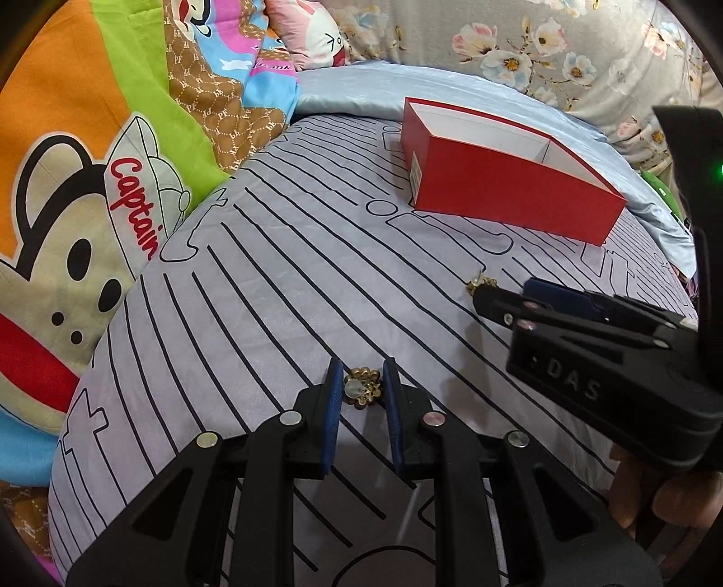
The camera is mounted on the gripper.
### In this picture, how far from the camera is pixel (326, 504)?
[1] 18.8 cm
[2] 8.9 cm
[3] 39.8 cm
[2]

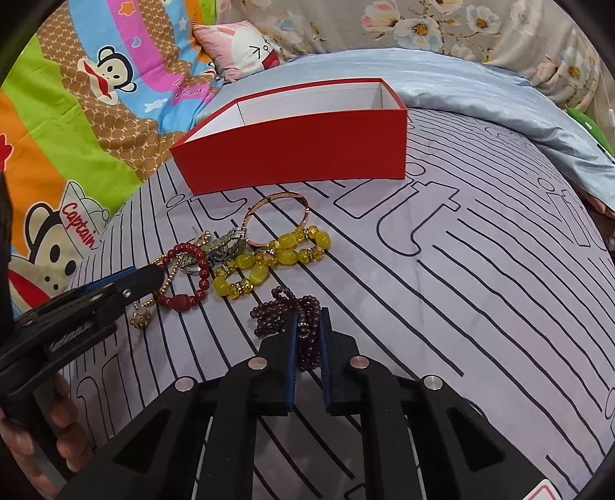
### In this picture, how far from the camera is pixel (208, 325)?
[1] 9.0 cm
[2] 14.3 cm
[2]

